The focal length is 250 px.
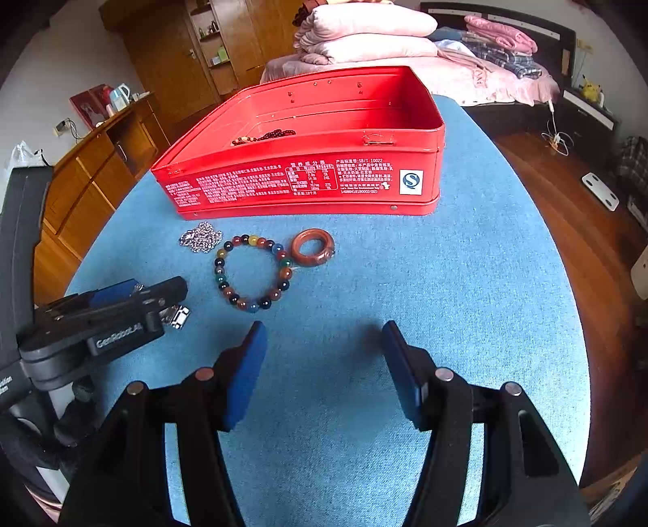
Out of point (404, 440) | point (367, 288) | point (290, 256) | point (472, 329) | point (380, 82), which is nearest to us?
point (404, 440)

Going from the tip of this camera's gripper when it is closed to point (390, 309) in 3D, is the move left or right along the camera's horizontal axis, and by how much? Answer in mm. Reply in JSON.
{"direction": "right", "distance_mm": 35}

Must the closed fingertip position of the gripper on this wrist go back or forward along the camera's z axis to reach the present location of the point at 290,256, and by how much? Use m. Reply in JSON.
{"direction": "forward", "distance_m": 0.041}

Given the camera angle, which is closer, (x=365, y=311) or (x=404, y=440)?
(x=404, y=440)

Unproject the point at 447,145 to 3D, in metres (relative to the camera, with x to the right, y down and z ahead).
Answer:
(0.132, -0.130, 0.222)

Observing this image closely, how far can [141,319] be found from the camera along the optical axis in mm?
98

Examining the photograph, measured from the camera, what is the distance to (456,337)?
116 mm

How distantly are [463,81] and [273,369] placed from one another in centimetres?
130.6

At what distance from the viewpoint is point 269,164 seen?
15.7cm

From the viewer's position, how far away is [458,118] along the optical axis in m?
0.263

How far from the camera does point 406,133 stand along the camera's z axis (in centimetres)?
12.0

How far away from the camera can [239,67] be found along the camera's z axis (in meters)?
2.267

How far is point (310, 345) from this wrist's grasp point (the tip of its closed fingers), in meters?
0.012

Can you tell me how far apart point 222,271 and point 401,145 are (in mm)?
146

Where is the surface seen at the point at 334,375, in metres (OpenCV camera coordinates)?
(0.005, 0.056, 0.118)

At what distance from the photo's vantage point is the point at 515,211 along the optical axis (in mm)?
156

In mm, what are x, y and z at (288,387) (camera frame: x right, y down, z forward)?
(-19, 64, 119)

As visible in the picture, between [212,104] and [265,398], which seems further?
[212,104]

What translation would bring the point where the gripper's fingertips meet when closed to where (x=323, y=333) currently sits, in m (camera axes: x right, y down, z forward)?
(-0.002, 0.000, 0.004)

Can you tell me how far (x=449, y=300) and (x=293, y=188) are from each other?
0.127 meters

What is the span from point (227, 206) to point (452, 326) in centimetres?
19.2

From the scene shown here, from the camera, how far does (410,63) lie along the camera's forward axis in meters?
0.773

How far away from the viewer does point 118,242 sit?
248 millimetres

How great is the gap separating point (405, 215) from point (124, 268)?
0.944ft

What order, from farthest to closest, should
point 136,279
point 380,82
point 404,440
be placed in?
point 380,82
point 136,279
point 404,440

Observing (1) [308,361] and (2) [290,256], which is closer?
(1) [308,361]

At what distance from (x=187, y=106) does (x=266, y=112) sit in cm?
374.4
